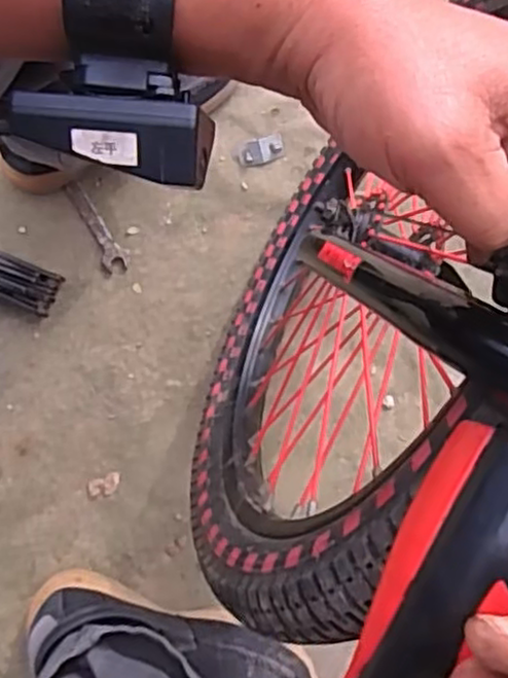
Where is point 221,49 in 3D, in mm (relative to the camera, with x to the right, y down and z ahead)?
(-11, -101, 232)

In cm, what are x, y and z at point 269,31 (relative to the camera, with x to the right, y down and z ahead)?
(0.5, -10.2, 22.0)

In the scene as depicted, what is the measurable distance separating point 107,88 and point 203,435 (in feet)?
1.346

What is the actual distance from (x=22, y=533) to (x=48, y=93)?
59.1 centimetres

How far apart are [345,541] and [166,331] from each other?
1.450 ft

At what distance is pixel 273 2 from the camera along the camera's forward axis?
0.214 meters

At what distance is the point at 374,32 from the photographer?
0.206 meters

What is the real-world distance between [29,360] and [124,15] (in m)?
0.581

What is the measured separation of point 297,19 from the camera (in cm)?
21.6

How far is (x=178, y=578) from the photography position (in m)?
0.749

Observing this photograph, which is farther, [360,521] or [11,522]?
[11,522]

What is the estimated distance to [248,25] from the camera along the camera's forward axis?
22.0 cm

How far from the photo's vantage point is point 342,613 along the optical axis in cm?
34.8

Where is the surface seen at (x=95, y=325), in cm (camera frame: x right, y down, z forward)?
(-16.1, -2.1, 74.8)

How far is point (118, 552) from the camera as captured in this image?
2.477 ft

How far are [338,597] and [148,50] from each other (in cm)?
25.0

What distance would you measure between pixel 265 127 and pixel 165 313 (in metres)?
0.228

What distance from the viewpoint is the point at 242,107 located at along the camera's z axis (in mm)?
746

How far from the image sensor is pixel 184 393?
2.483ft
